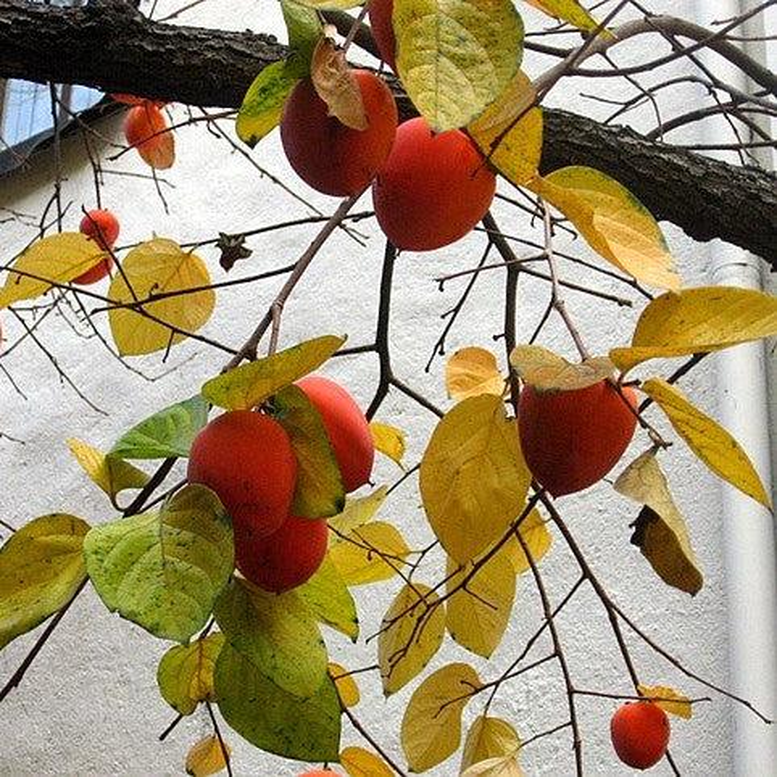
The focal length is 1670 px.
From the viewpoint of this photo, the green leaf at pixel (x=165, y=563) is 33.7 in away.
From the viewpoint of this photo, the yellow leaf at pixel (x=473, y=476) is 37.1 in away.
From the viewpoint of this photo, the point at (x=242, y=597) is 37.1 in away.
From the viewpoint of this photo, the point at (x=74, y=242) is 49.3 in away.
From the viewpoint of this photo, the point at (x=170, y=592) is 33.2 in away.
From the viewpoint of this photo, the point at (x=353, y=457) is 37.8 in away.
